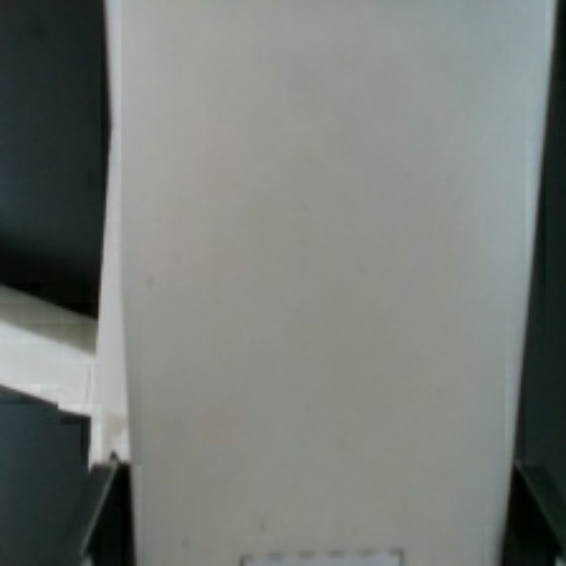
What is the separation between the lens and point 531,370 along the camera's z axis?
10.75 inches

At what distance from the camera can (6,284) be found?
0.779 ft

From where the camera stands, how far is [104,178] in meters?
0.23

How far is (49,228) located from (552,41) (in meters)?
0.31

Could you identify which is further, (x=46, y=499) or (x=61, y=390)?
(x=46, y=499)

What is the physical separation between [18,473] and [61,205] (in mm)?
101

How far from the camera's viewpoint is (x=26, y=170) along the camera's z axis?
0.23 meters

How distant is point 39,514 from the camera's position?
256 millimetres

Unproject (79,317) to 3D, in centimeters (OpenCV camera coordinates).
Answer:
(-12.5, 1.3, 24.1)

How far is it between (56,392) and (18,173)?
2.99 inches

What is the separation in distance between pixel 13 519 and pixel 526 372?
0.34 m

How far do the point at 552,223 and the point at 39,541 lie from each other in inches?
13.90

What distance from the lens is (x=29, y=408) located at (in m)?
0.25

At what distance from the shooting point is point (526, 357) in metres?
0.27

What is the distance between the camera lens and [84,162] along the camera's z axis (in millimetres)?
233

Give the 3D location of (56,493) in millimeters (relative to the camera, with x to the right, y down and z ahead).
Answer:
(-147, 77, 255)

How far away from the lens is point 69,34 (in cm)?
22.4

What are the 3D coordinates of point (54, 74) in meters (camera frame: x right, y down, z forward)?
(-0.131, -0.065, 0.226)

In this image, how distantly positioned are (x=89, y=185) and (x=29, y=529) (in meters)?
0.13
